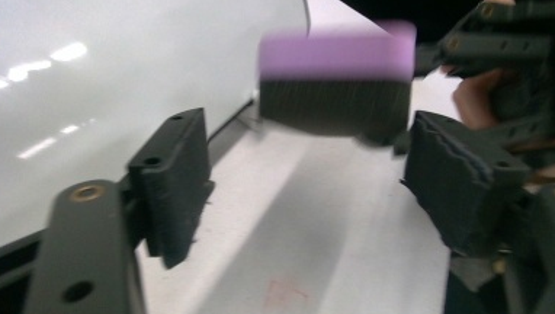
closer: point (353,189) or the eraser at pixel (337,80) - the eraser at pixel (337,80)
